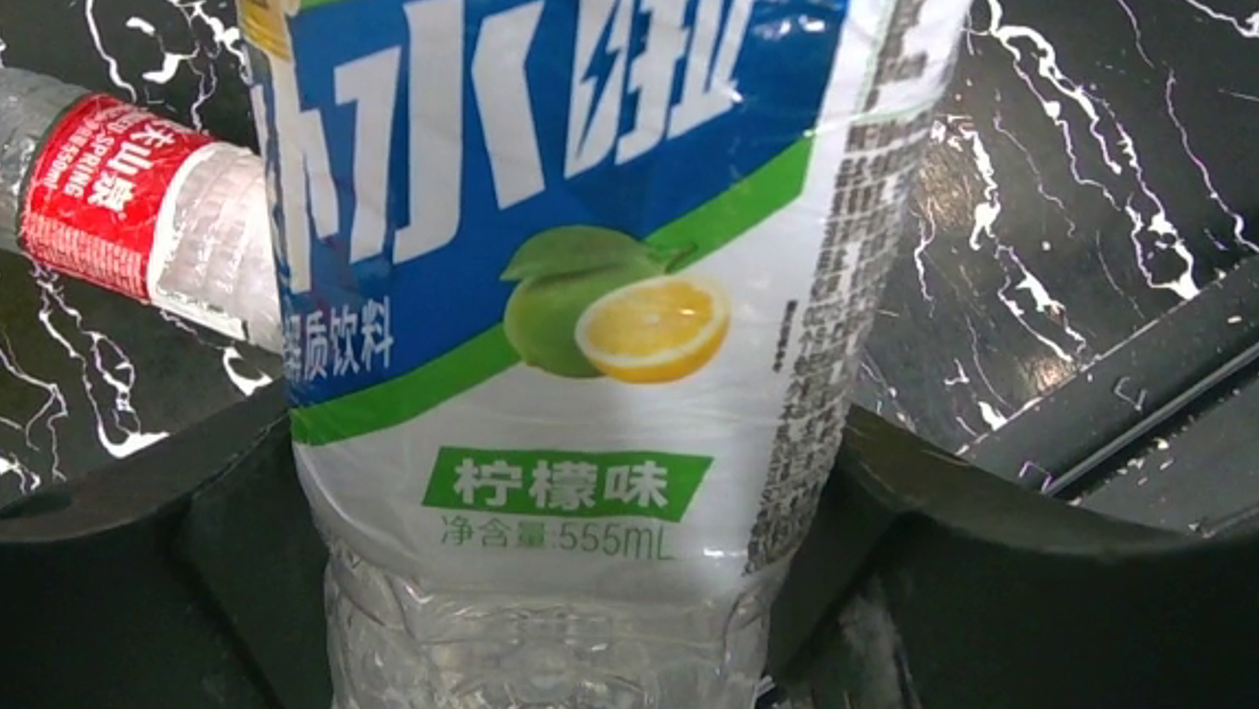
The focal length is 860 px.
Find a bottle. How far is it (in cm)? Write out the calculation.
Location: (58, 172)
Edges: (81, 274), (143, 110)
Apparent size = √((143 − 81)² + (274 − 110)²) = 175 px
Actual size ≈ 6.1 cm
Distance from the camera = focal length × actual size ÷ apparent size = 860 × 6.1 ÷ 175 = 30.0 cm
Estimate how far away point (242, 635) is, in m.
0.082
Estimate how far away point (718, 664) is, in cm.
9.4
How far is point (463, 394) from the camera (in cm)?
7.4
